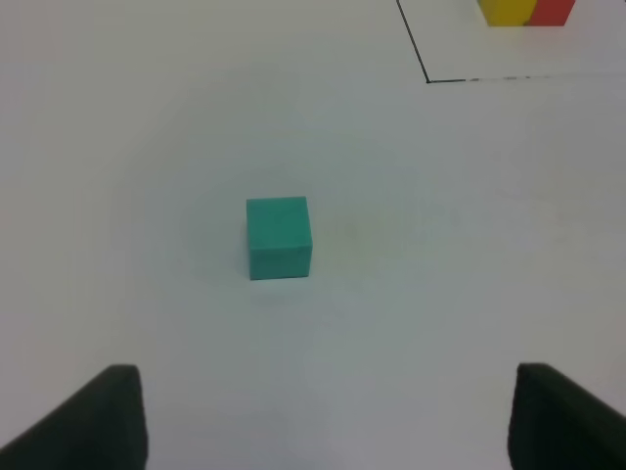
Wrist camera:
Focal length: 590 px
By my estimate, the teal cube seen at (278,238) is 365 millimeters from the camera.
The estimated distance from the teal cube seen at (278,238) to pixel (262,388) is 89 millimeters.
The vector from pixel (376,414) to pixel (367,335) has a length of 50 millimeters.
